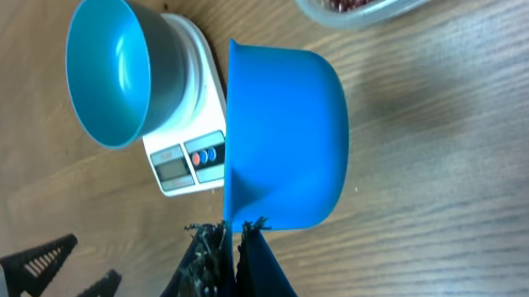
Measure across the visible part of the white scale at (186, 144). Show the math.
True size ≈ 21.5 cm
Edge pixels: (181, 193), (189, 21)
Size in the image = √((189 − 181)² + (193 − 21)²) = 172 px
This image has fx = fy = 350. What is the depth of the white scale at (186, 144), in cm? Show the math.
Distance from the camera = focal length × true size / size in the image = 350 × 21.5 / 172 = 43.8 cm
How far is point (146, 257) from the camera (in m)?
0.540
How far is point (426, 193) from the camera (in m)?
0.279
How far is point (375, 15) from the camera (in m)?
0.223
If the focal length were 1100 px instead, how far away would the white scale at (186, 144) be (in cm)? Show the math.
Distance from the camera = focal length × true size / size in the image = 1100 × 21.5 / 172 = 137.5 cm
